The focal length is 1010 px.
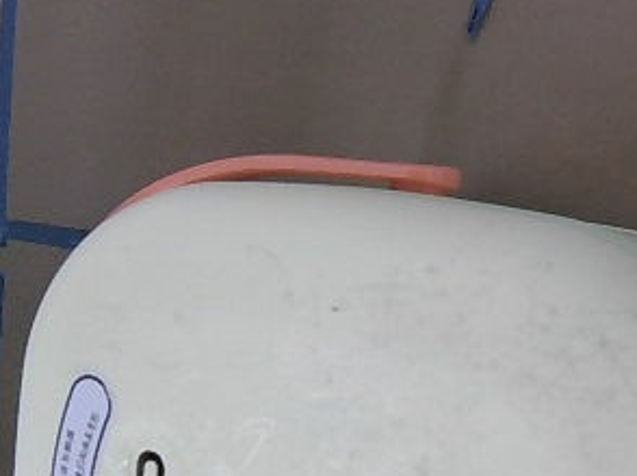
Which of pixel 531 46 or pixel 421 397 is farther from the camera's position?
pixel 531 46

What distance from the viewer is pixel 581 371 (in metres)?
0.19

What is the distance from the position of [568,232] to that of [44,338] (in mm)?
131

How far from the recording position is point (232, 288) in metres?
0.23

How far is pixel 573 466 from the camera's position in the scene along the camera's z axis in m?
0.19

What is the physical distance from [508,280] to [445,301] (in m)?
0.01

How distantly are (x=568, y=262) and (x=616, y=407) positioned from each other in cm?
3.0

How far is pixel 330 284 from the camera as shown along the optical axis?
0.21m

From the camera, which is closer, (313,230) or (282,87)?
(313,230)

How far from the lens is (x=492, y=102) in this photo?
38.8 cm

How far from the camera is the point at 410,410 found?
0.667 feet

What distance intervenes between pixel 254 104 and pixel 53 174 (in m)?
0.12

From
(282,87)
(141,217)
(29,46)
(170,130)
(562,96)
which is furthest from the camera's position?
(29,46)

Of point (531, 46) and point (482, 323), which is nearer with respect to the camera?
point (482, 323)

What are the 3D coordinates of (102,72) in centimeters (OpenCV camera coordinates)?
(-9.9, -7.6, 47.9)

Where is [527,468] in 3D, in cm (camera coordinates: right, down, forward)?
(4.1, 4.5, 19.2)

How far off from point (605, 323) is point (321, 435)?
0.208 ft

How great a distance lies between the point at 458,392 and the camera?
0.20 metres

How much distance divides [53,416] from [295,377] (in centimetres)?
7.1

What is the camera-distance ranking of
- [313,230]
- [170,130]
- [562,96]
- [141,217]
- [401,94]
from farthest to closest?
[170,130] → [401,94] → [562,96] → [141,217] → [313,230]

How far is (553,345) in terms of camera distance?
0.634ft

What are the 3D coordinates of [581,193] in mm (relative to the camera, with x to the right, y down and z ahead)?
(96, -16, 371)

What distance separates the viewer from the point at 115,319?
0.787 feet
